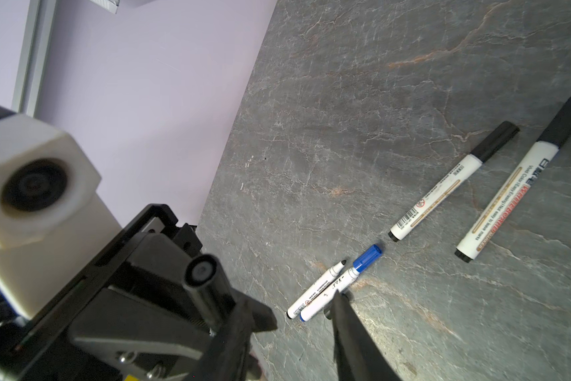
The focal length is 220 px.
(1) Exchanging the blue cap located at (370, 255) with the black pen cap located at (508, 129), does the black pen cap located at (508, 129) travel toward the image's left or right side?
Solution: Left.
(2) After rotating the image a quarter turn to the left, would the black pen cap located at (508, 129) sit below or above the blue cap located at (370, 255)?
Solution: Above.
